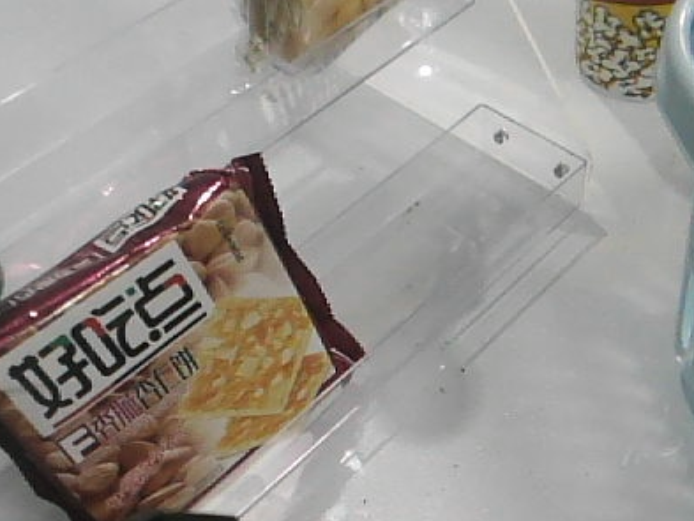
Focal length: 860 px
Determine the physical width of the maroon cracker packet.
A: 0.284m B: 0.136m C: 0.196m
B

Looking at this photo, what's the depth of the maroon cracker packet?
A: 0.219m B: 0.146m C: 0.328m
C

